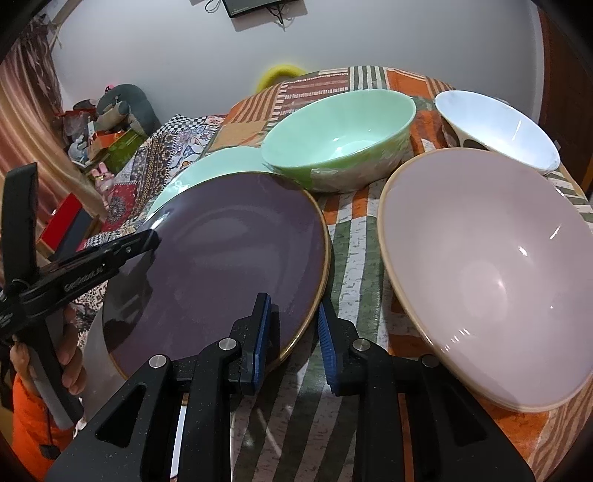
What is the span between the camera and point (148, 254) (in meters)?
0.200

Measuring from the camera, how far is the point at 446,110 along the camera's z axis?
0.640 ft

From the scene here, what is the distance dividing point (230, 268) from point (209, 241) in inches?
1.65

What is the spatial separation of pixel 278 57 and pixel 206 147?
0.967 m

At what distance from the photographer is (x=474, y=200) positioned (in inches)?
4.64

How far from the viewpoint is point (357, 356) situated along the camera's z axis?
0.227ft

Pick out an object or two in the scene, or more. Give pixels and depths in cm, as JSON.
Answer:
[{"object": "green bowl", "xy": [341, 145], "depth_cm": 24.5}]

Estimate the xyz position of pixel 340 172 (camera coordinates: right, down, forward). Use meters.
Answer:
(0.038, -0.057, 0.166)

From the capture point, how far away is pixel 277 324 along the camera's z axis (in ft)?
0.371

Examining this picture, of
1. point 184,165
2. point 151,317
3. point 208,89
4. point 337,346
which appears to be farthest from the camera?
point 208,89

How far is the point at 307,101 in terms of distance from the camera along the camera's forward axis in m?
0.526

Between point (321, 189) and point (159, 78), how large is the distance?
5.399ft

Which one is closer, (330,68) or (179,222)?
(179,222)

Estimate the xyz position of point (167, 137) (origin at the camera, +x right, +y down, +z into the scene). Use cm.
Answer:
(-48.3, -42.8, 73.6)

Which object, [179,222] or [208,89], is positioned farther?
[208,89]

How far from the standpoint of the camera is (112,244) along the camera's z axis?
0.449ft

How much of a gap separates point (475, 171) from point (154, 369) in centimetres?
21.0

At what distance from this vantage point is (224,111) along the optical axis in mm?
1314
